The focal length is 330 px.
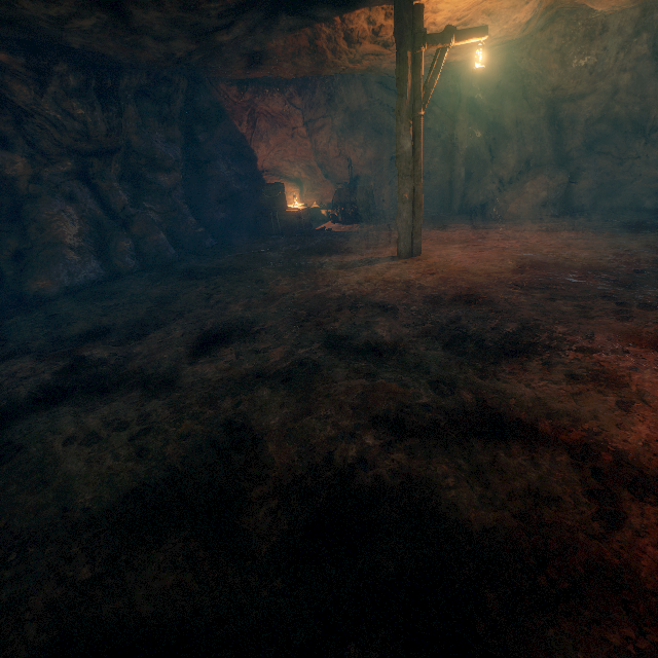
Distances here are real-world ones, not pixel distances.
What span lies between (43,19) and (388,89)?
37.2 feet

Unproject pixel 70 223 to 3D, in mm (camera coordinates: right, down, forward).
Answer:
(-6834, -2785, 8695)

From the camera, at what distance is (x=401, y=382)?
11.8 feet

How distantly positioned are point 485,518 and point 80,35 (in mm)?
8767

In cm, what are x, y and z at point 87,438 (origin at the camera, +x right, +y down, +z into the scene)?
(-247, 112, 337)

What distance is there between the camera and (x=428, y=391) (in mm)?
3447

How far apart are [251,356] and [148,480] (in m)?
2.02

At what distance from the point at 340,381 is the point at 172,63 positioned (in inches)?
302

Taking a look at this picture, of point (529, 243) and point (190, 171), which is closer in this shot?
point (529, 243)

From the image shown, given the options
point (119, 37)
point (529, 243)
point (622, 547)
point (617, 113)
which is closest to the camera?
point (622, 547)

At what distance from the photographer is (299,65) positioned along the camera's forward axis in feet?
27.3

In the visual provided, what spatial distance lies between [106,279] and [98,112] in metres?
4.05

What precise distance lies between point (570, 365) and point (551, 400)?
70 centimetres

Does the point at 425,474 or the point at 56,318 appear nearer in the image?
the point at 425,474

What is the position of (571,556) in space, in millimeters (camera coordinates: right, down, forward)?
(1509, 1420, 2051)

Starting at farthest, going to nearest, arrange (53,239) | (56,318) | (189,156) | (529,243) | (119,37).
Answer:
(189,156), (53,239), (529,243), (56,318), (119,37)

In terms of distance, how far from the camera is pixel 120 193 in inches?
380

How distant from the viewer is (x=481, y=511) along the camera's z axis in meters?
2.32

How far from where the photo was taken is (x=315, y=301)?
19.6 ft

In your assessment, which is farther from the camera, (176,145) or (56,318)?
(176,145)

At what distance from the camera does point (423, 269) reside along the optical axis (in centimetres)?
706

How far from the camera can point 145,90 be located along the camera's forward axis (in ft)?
31.2

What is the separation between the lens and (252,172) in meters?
15.0
